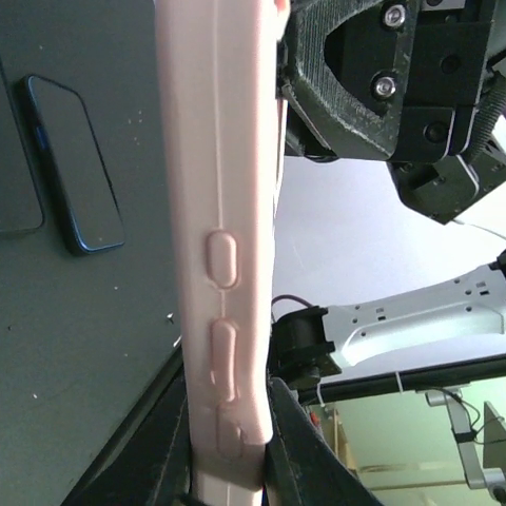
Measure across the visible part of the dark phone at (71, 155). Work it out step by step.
True span ≈ 14.9 cm
Endpoints: (48, 79), (99, 249)
Span in pixels = √((99 − 48)² + (249 − 79)²) = 177 px
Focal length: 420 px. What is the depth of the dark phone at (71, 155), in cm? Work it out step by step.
Depth = focal length × true span ÷ span in pixels = 420 × 14.9 ÷ 177 = 35.4 cm
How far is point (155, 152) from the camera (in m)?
0.54
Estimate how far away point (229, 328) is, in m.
0.06
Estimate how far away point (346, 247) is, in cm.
79.0
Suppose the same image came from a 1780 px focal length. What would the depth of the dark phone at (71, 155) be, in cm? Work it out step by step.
Depth = focal length × true span ÷ span in pixels = 1780 × 14.9 ÷ 177 = 149.8 cm
